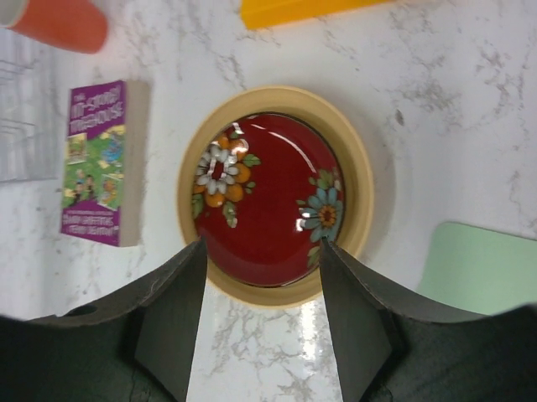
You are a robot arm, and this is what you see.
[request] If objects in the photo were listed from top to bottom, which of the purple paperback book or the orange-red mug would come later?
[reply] The purple paperback book
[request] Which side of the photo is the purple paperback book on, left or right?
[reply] Left
